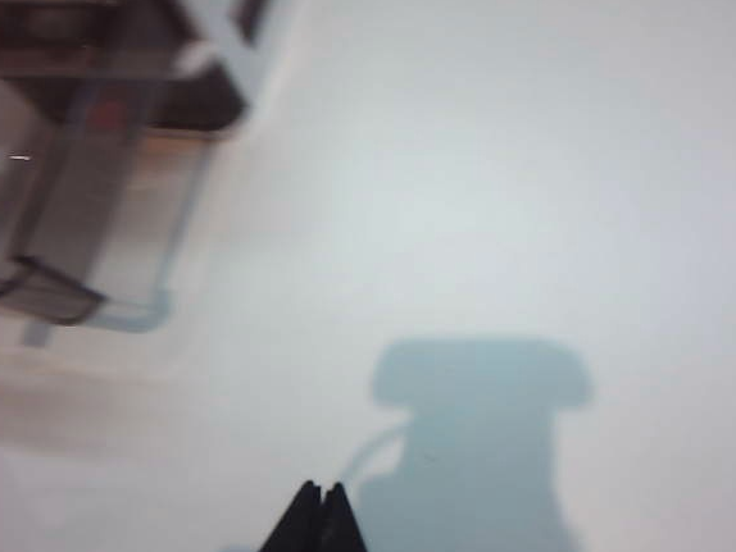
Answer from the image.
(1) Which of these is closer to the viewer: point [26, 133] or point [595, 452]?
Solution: Point [595, 452]
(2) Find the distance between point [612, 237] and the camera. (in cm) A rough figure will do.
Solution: About 25 centimeters
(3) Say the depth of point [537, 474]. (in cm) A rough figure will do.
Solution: About 22 centimeters
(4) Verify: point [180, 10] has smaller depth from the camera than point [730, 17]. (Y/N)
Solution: Y
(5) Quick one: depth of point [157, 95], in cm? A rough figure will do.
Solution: About 25 centimeters
